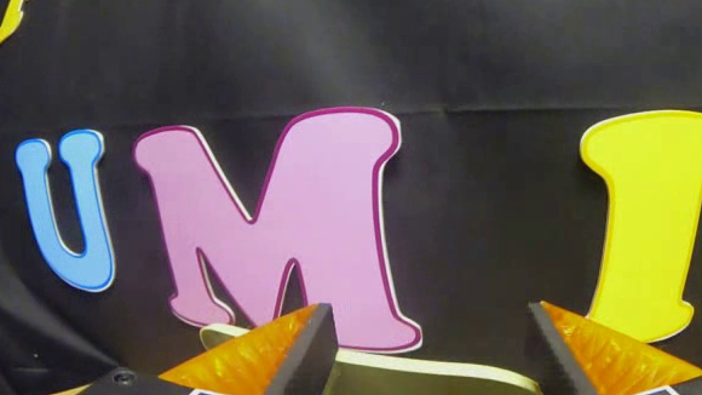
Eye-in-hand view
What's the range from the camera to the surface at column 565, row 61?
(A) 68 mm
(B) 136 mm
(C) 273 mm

C

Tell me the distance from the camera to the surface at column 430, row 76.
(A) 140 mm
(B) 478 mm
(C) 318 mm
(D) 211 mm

C

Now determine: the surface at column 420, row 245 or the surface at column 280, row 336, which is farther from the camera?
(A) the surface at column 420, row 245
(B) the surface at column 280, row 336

A

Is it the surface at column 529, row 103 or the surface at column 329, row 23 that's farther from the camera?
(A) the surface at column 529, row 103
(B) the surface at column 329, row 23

B

